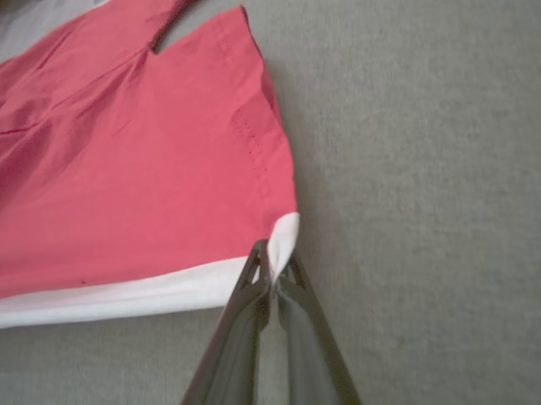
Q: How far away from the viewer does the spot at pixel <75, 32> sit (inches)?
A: about 10.4 in
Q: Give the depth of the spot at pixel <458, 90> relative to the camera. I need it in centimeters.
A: about 14.0 cm
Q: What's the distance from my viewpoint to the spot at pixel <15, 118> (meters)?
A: about 0.229 m
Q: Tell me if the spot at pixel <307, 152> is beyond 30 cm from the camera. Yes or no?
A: no
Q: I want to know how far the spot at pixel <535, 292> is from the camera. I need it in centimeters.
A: about 10.2 cm
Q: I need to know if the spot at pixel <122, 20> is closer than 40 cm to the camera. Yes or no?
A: yes
